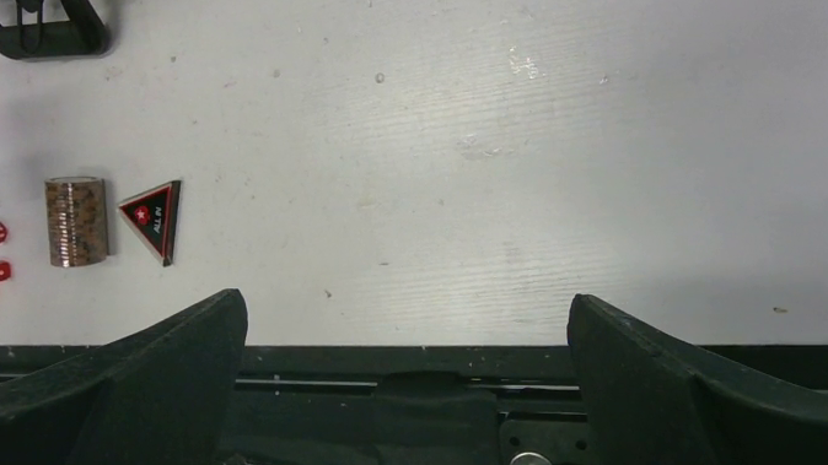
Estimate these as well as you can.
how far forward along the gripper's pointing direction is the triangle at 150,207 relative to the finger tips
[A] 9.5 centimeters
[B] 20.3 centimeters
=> B
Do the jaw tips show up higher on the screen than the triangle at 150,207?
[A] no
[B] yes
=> A
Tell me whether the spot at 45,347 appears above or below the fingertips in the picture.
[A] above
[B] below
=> B
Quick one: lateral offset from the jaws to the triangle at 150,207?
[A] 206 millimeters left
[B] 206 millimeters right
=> A
